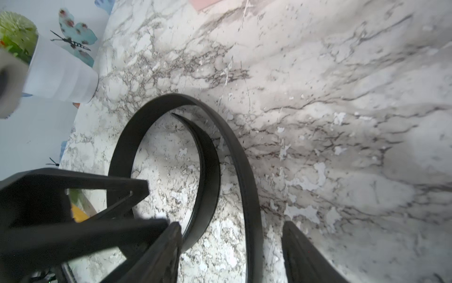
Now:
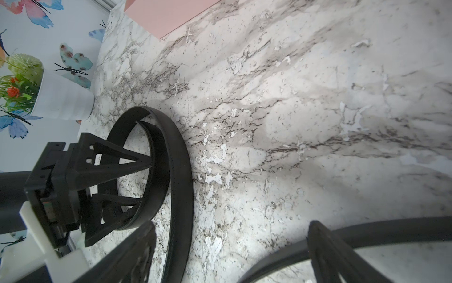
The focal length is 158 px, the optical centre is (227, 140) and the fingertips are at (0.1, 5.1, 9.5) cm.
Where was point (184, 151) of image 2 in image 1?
[246, 164]
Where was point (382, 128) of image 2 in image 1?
out of view
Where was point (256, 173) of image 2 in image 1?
[395, 219]
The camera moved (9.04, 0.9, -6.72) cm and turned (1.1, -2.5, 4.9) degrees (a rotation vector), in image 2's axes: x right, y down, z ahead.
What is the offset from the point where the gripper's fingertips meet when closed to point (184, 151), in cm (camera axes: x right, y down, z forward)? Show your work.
Match in image 1: (246, 164)
Lens distortion: small
Corrected for the turn = (246, 164) rotated by (-1.1, 2.5, -4.9) degrees = (255, 165)
Shift in x = 255 - 184 = 71 px
Pixels from centre = 255 - 227 = 28 px
Depth = (focal length * move right - pixels from centre * move ahead) / shift = (158 * 9.04 - 28 * (-6.72)) / 71 = (1428.32 - (-188.16)) / 71 = 1616.48 / 71 = 22.8 cm
Right of the camera = (x - centre x) * depth / focal length = (184 - 227) * 22.8 / 158 = -6.2 cm
Down from the camera = (y - centre y) * depth / focal length = (151 - 140) * 22.8 / 158 = 1.6 cm
Offset = (right, down, depth) - fingertips = (-6.2, 1.6, 22.8) - (0.1, 5.1, 9.5) = (-6.3, -3.5, 13.3) cm
Between the fingers? no
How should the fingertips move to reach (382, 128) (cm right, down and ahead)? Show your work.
Match in image 1: out of view, so can't triangulate
Depth: about 11.9 cm
Right of the camera = (x - centre x) * depth / focal length = (382 - 227) * 11.9 / 158 = 11.7 cm
Down from the camera = (y - centre y) * depth / focal length = (128 - 140) * 11.9 / 158 = -0.9 cm
Offset = (right, down, depth) - fingertips = (11.7, -0.9, 11.9) - (0.1, 5.1, 9.5) = (11.6, -6.0, 2.4) cm
Between the fingers? no
